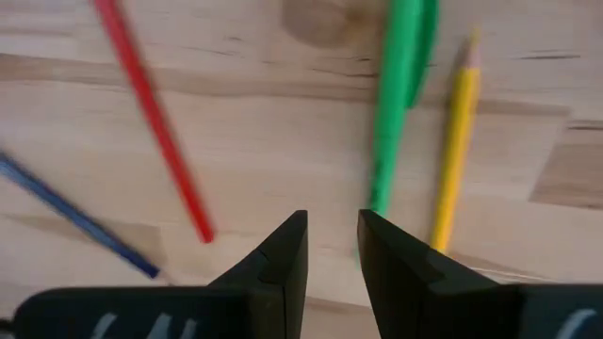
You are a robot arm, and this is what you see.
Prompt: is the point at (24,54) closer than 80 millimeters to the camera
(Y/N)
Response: N

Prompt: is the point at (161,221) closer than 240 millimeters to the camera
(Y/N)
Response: Y

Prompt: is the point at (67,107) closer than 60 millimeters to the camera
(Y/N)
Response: N

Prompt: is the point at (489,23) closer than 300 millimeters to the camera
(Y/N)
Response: Y

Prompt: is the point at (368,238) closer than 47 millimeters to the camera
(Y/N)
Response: N

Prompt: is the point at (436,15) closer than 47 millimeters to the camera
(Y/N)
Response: N

